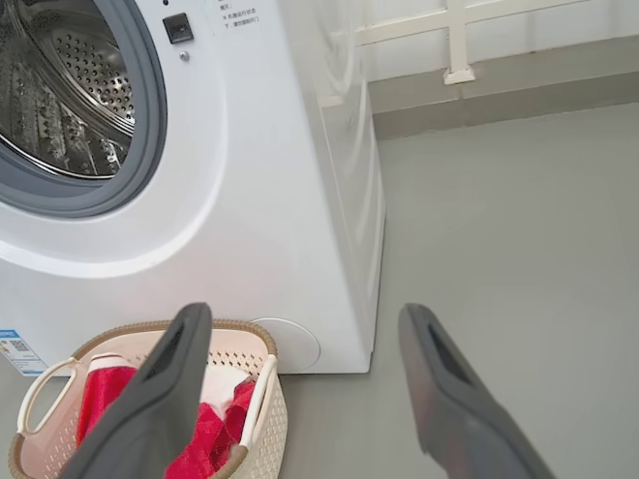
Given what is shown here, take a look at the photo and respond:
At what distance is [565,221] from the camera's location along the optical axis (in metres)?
0.795

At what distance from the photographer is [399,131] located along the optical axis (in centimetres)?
117.9

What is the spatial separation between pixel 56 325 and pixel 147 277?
206mm

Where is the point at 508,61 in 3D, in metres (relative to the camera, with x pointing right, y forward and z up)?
(0.477, 1.230, 0.452)

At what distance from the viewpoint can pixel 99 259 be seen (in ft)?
1.914

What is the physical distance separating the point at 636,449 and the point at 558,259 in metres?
0.305

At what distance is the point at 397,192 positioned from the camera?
3.238 feet

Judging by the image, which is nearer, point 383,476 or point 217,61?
point 217,61

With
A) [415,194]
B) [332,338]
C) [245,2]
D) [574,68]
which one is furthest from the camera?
[574,68]

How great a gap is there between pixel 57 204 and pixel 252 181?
0.261 metres

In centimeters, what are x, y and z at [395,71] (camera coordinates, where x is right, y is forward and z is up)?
(19.6, 125.9, 44.2)

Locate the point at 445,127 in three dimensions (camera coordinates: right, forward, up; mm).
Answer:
(300, 1162, 270)

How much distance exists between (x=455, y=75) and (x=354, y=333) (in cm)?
84.4

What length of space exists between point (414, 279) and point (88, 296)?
18.96 inches

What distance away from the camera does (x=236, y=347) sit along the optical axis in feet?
1.917

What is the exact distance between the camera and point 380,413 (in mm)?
583

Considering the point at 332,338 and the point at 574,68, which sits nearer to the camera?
the point at 332,338

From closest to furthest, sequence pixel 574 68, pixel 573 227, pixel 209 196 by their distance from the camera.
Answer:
pixel 209 196
pixel 573 227
pixel 574 68

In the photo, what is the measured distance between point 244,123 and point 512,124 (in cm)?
85.4

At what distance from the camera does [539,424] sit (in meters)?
0.528

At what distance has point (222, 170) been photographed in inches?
18.13

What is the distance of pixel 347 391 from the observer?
2.040ft

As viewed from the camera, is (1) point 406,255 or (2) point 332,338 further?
(1) point 406,255
